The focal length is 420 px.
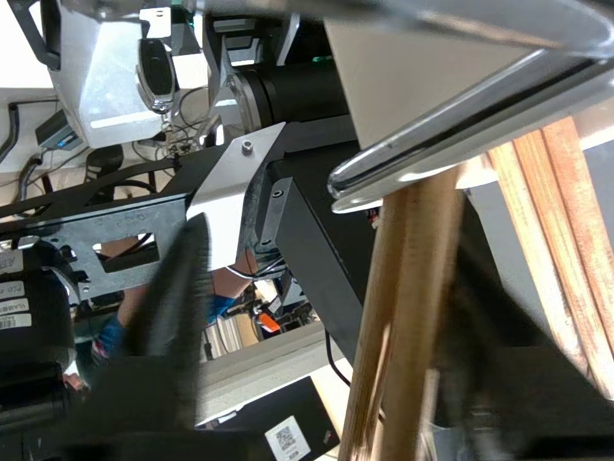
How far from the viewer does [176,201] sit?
12.58 inches

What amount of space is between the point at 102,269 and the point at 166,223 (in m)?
0.079

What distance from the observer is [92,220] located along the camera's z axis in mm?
304

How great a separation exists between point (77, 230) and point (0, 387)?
12.1 cm

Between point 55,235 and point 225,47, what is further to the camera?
point 225,47

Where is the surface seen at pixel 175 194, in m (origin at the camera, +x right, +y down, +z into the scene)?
(-0.103, -0.028, 0.319)

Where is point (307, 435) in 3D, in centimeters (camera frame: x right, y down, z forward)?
(-0.1, 46.0, 93.3)

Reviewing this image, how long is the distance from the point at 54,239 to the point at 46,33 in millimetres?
294

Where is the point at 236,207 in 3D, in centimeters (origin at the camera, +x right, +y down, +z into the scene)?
(-6.1, -1.9, 35.1)

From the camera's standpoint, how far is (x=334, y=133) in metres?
0.385

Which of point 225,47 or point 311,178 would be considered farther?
point 225,47

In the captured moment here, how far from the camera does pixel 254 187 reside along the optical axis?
35.7 cm

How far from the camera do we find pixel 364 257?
32.7 centimetres

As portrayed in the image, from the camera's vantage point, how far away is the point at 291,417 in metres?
0.928

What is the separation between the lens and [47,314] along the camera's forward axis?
0.295 meters

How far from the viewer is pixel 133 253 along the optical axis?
1.217 feet

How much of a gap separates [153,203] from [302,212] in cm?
12.3

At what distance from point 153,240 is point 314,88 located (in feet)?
0.703

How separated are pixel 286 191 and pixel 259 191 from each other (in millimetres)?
23

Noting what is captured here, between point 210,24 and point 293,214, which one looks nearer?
point 293,214

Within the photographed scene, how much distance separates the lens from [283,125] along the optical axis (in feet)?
1.231
